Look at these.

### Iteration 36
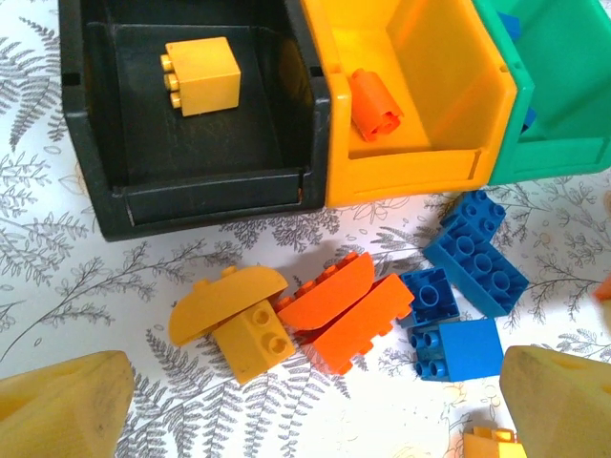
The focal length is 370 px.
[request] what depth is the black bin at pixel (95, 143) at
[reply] Depth: 16.2cm.
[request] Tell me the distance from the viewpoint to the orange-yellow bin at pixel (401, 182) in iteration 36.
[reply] The camera is 23.2cm from the orange-yellow bin at pixel (401, 182) in iteration 36.
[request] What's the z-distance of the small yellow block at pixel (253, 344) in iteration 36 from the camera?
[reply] 18.6cm.

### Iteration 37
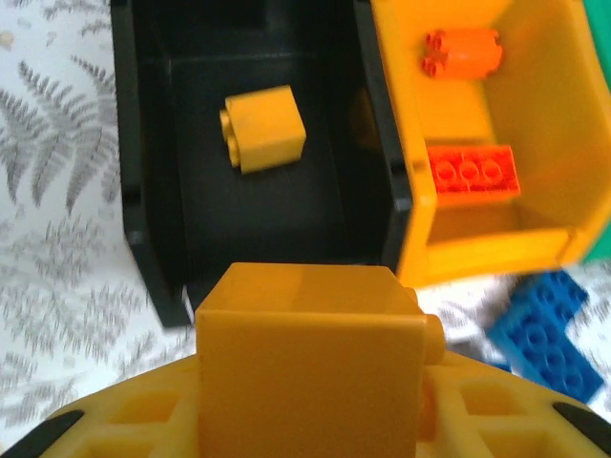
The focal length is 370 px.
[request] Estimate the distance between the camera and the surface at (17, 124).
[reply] 22.1cm.

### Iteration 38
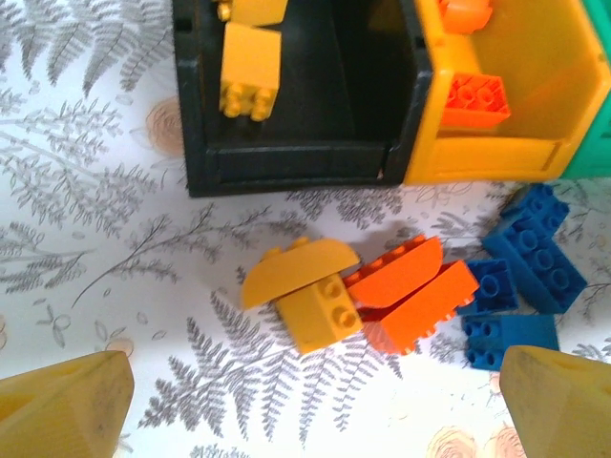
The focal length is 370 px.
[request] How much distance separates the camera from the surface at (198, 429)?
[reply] Depth: 18.4cm.
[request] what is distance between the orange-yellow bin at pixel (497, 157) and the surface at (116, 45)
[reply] Straight line: 24.4cm.
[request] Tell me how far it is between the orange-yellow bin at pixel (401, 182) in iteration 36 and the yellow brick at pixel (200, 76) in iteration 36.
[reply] Best guess: 13.9cm.

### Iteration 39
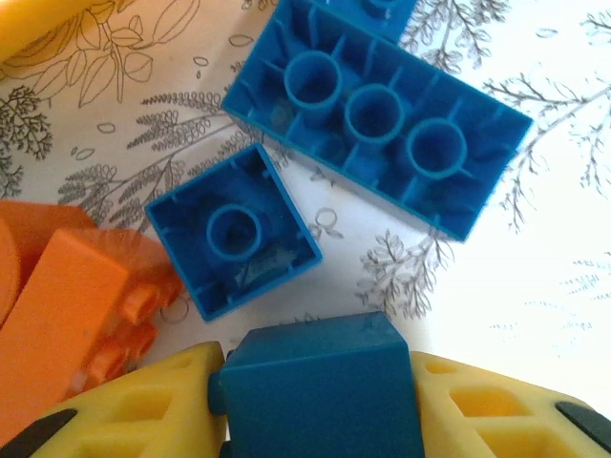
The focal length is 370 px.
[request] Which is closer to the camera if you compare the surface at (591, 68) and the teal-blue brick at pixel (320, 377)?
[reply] Going with the teal-blue brick at pixel (320, 377).
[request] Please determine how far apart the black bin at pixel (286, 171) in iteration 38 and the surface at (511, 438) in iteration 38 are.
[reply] Straight line: 20.8cm.
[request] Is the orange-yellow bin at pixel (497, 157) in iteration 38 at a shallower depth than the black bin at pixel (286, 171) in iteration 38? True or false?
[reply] false
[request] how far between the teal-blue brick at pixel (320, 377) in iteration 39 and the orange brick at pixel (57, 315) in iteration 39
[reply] Best guess: 5.8cm.
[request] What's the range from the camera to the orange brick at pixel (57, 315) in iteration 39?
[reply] The depth is 7.9cm.
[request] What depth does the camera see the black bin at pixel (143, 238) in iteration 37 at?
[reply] Roughly 14.5cm.
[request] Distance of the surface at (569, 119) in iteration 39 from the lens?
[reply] The surface at (569, 119) in iteration 39 sits about 10.3cm away.
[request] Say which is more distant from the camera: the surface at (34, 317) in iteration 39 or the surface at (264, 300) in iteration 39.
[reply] The surface at (264, 300) in iteration 39 is the farther one.
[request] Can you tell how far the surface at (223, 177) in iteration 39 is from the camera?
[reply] Close to 9.4cm.
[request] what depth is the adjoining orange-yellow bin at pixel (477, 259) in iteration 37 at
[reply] 20.2cm or so.
